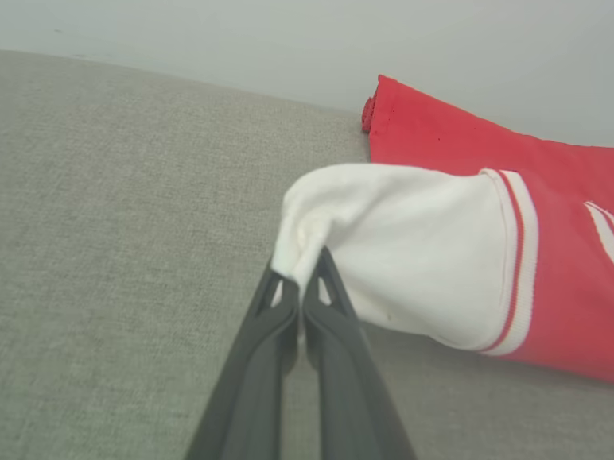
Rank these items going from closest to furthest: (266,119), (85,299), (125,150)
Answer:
(85,299) → (125,150) → (266,119)

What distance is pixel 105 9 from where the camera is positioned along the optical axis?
1.595 feet

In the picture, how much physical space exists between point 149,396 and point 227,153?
0.167 metres

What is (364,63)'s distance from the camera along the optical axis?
518 mm

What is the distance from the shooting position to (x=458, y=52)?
1.648ft

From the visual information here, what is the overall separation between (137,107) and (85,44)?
0.325 metres

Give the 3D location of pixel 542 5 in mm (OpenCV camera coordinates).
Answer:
(290, -278, 459)

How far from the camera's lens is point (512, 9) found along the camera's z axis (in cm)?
46.4

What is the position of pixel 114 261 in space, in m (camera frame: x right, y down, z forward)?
(-0.091, 0.015, 0.185)

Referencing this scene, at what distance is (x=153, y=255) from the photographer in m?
0.192

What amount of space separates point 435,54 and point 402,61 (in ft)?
0.146

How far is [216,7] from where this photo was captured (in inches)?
18.90

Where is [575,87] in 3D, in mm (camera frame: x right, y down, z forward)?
(379, -202, 527)

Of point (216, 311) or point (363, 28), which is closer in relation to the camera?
point (216, 311)

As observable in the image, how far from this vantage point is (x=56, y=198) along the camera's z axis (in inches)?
8.16

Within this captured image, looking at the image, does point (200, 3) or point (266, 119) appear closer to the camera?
point (266, 119)

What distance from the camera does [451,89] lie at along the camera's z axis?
0.537 meters

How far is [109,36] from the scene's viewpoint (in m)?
0.511

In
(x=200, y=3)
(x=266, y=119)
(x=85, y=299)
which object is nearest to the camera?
(x=85, y=299)

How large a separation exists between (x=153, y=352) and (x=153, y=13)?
481mm

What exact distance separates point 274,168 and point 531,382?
0.629ft

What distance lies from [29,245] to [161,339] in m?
0.083

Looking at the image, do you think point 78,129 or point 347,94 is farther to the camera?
point 347,94
